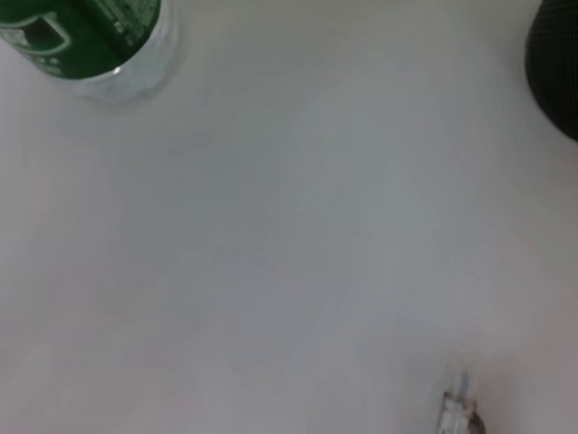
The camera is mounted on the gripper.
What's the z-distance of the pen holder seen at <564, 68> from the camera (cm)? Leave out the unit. 18.0
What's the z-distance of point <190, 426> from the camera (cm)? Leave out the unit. 20.4
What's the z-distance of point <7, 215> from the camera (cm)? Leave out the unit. 23.5
